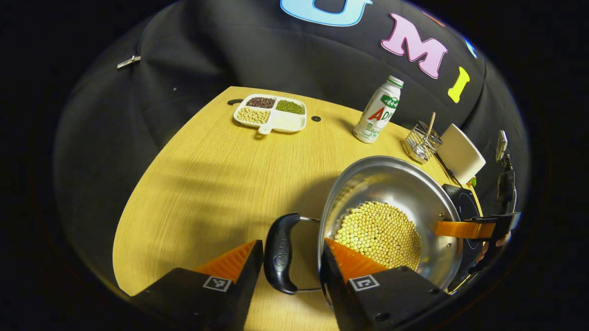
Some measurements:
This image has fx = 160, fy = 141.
<question>camera to the spot at pixel 320,139 distance pls
Give it in meters.</question>
<answer>about 0.335 m</answer>
<question>The spot at pixel 222,86 — depth in meters?</question>
<answer>about 0.468 m</answer>
<question>Please compute the straight-line distance between the spot at pixel 331,160 and the spot at pixel 178,178. Give it in meters.</question>
<answer>about 0.266 m</answer>
<question>Find which of the spot at pixel 331,160 and the spot at pixel 351,214 lies farther from the camera.</question>
<answer>the spot at pixel 331,160</answer>
<question>Which of the spot at pixel 196,62 and the spot at pixel 165,98 is the camera farther from?</question>
<answer>the spot at pixel 165,98</answer>
<question>What's the distance from my viewpoint to the spot at pixel 178,178 in meters?</question>
<answer>about 0.190 m</answer>
<question>Estimate, in the real 3D scene, the distance from the spot at pixel 320,139 to the spot at pixel 351,214. Give it in meters.</question>
<answer>about 0.194 m</answer>
<question>Judging from the image, how far is the spot at pixel 222,86 from the spot at pixel 196,62 in meters?</question>
<answer>about 0.156 m</answer>
